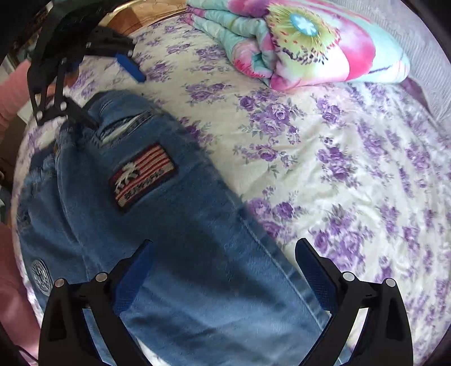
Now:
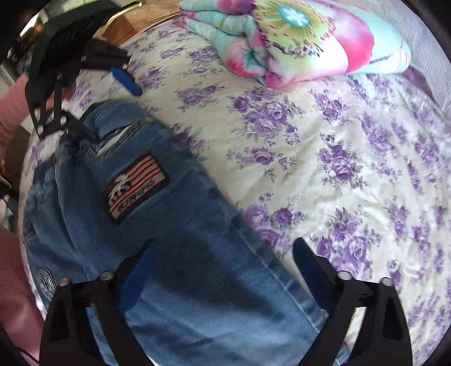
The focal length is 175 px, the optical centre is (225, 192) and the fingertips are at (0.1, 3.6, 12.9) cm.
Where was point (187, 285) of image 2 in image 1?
[194, 271]
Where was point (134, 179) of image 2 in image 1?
[142, 168]
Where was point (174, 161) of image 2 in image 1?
[182, 153]
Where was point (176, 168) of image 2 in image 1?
[184, 159]
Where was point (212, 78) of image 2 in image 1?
[219, 76]
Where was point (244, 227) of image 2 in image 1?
[248, 219]
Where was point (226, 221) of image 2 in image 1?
[233, 211]
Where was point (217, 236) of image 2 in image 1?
[224, 225]
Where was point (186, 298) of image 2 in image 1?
[190, 287]
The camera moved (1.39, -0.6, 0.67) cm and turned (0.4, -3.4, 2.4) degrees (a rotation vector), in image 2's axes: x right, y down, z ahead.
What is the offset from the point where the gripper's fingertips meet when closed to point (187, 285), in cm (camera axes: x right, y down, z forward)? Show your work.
In image 1: (194, 271)
Lens distortion: too large to triangulate
Depth by eye ≈ 11.6 cm
Right of the camera ≈ -2.9 cm
Down from the camera ≈ 7.0 cm
From the fingertips = (right, down, depth) - fingertips = (-2.9, 7.0, 11.6) - (0.1, 3.6, 12.9) = (-3.0, 3.4, -1.3) cm
Between the fingers? no
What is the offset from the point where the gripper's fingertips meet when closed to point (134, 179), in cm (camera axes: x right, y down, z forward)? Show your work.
In image 1: (142, 168)
Lens distortion: too large to triangulate
Depth by eye ≈ 13.5 cm
Right of the camera ≈ -7.9 cm
Down from the camera ≈ -1.1 cm
From the fingertips = (right, down, depth) - fingertips = (-7.9, -1.1, 13.5) - (0.1, 3.6, 12.9) = (-8.0, -4.7, 0.6) cm
Between the fingers? no
